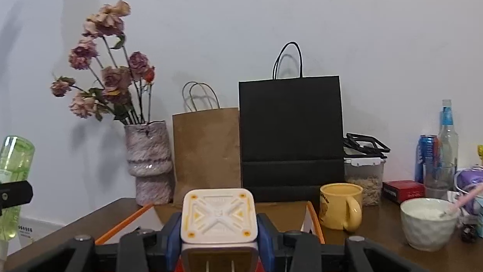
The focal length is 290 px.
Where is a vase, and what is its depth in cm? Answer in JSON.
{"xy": [149, 152], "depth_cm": 78.4}
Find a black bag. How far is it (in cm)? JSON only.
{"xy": [291, 119], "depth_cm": 67.9}
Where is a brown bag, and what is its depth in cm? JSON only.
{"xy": [207, 143], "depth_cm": 79.1}
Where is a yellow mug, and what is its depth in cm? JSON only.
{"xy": [340, 199], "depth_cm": 54.0}
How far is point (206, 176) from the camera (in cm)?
79.2
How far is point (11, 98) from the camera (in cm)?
108.9
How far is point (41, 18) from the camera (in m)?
0.987
